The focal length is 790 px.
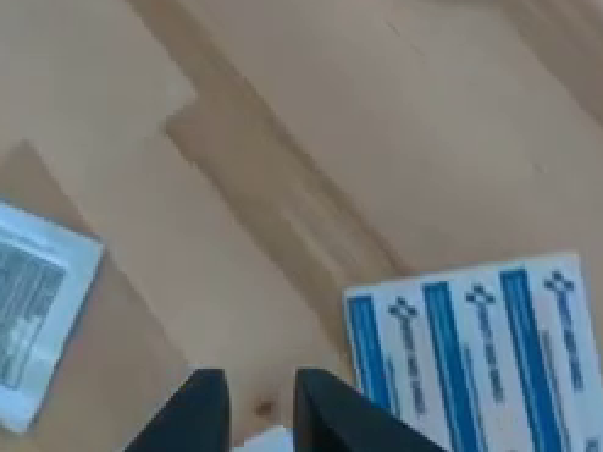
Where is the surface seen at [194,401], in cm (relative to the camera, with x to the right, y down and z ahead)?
(-1.3, 2.1, 9.2)

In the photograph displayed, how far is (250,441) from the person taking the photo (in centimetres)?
18.8

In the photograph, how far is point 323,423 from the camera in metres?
0.088

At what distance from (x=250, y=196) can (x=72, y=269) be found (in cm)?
4.9

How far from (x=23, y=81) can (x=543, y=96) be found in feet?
0.430

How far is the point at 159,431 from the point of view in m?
0.082

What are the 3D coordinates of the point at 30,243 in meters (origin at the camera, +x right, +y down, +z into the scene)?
(-0.070, 0.004, 0.200)

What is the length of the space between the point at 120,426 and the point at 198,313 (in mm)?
34

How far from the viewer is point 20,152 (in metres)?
0.204

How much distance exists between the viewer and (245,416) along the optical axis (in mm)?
190

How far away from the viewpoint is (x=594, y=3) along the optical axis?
0.201 meters

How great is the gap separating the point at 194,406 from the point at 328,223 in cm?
11.0

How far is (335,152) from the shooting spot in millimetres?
199

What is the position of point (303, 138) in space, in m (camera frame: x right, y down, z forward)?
(0.000, -0.021, 0.200)

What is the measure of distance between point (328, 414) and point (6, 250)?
137 mm

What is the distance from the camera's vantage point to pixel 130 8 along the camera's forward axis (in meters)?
0.209

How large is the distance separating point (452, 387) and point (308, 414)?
0.102 metres

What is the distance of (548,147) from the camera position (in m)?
0.196
